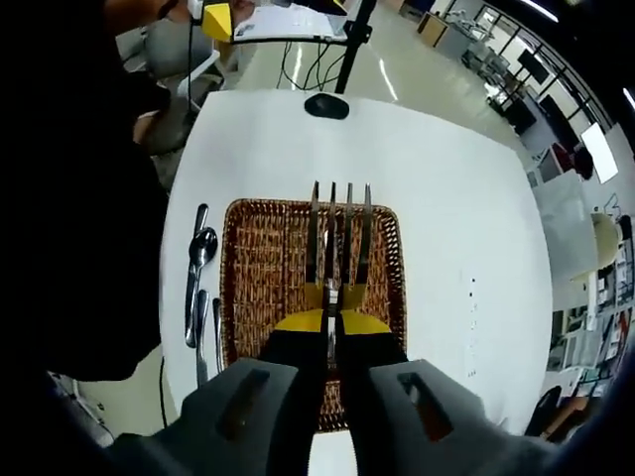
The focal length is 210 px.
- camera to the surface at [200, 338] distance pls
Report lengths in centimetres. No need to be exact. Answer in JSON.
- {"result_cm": 24}
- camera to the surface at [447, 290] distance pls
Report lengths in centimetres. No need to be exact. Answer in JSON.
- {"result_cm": 34}
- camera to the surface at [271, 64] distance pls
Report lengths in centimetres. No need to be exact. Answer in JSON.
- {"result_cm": 165}
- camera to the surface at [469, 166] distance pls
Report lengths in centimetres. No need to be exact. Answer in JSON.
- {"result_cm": 48}
